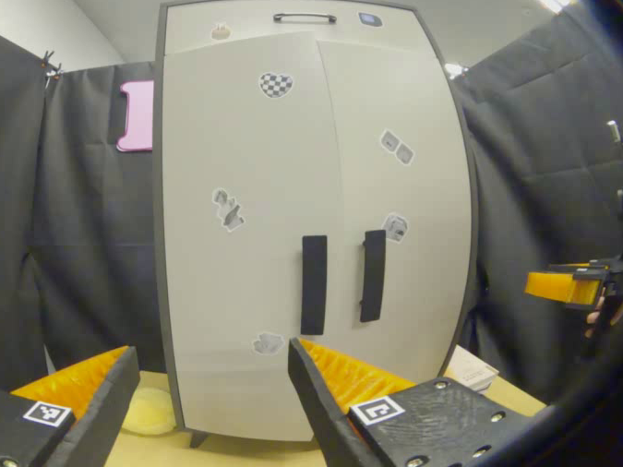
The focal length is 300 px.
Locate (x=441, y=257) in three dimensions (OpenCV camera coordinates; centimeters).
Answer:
(21.4, 4.7, 44.5)

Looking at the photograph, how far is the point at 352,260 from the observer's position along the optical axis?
409mm

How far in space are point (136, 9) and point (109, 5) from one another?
0.822 feet

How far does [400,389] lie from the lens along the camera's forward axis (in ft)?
0.336

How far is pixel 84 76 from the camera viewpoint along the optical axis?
0.827 m

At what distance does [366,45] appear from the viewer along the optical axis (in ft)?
1.390

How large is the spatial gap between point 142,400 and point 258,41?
1122mm

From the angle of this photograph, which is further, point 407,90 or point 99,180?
point 99,180

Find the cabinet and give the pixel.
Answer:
(312, 231)

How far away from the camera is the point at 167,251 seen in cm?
38.6

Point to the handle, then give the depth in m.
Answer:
[314,284], 0.390 m

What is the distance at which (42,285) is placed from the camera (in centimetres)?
75.8

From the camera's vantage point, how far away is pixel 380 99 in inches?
16.39

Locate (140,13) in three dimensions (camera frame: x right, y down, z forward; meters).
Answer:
(-1.259, -2.153, 1.526)

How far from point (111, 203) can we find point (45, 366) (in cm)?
82.1

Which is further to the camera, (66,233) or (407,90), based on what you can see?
(66,233)

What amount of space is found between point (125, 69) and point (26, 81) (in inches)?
18.57

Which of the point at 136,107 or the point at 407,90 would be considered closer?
the point at 407,90

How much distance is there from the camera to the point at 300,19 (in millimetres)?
422
